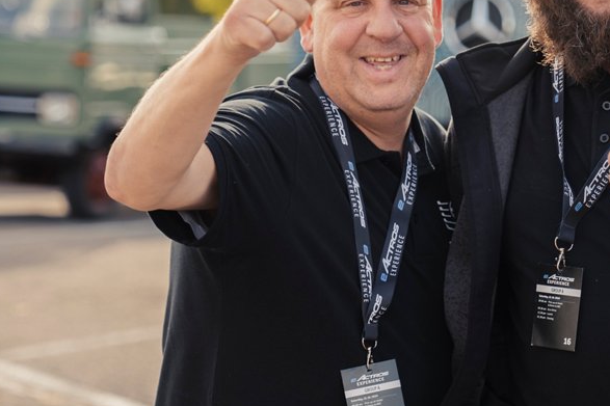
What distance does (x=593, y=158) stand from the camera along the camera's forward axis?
7.57 ft

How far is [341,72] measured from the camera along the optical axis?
96.6 inches

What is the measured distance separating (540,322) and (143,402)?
4.43 m

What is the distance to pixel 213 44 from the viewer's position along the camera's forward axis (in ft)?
6.93

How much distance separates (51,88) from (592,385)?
11121 millimetres

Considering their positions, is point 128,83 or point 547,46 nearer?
point 547,46

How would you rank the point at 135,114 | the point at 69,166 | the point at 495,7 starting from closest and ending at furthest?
the point at 135,114, the point at 495,7, the point at 69,166

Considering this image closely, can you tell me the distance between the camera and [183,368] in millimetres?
2363

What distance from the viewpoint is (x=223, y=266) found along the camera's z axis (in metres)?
2.28

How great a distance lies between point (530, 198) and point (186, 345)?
2.15 feet

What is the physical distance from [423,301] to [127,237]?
32.3 ft

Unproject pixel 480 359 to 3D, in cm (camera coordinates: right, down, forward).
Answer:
(31, 28, 232)

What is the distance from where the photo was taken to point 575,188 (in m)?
2.31

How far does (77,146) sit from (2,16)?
4.78 ft

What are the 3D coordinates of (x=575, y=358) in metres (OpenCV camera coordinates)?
(0.47, 0.27, 2.28)

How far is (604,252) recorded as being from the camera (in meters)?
2.26

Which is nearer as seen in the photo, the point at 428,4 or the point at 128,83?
the point at 428,4

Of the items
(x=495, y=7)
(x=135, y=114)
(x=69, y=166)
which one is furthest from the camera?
(x=69, y=166)

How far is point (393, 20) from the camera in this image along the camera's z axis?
2.44m

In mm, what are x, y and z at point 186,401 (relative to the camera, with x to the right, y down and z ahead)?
(-205, 346, 2363)

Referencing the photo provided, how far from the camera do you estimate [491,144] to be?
2365 mm

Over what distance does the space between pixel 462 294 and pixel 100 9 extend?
1131 cm
